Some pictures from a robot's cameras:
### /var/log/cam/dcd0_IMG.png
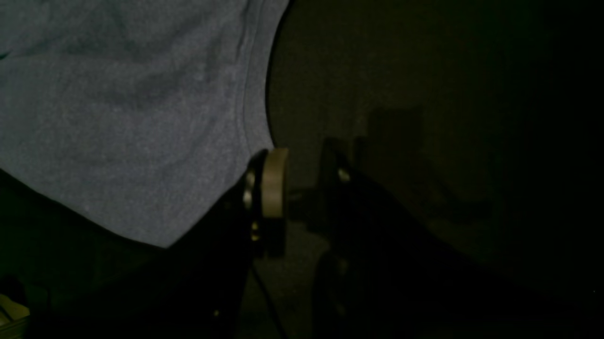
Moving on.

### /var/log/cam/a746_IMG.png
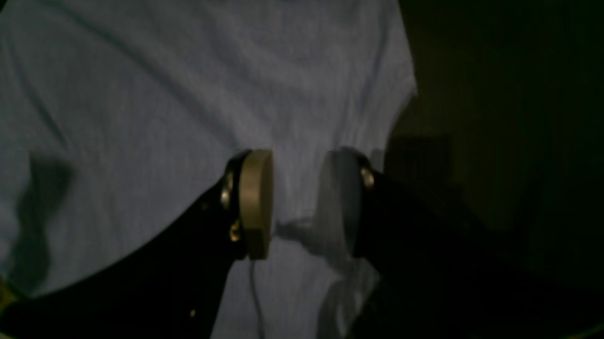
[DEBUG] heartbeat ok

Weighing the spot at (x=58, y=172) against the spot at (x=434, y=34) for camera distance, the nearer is the spot at (x=434, y=34).
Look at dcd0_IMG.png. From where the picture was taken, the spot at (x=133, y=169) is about 247 millimeters away.
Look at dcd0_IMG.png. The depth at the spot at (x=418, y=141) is 234 millimeters.
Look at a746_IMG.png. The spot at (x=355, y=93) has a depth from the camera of 228 millimeters.
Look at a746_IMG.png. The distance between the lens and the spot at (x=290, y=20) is 253 millimeters.
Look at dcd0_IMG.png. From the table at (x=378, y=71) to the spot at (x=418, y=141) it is 75 millimeters.
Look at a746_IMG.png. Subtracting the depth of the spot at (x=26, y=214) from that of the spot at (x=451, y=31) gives -45 millimeters.
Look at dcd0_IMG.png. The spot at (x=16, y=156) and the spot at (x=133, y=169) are 124 millimeters apart.
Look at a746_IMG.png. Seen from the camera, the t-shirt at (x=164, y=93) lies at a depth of 265 millimeters.
